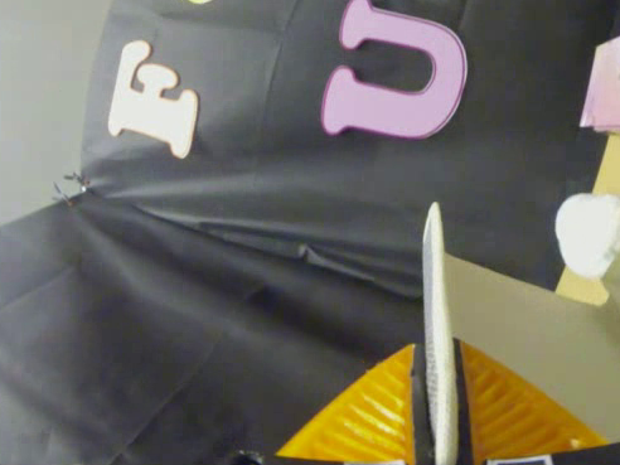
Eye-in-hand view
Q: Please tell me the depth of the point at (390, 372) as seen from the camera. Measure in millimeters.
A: About 123 millimeters.
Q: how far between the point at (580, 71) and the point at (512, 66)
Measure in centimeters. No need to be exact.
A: About 16 centimeters.
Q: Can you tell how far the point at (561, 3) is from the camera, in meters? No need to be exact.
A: About 0.62 meters.
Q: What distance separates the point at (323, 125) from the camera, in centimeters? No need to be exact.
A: About 88 centimeters.
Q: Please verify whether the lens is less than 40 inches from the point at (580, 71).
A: Yes.
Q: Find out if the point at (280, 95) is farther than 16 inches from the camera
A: Yes.
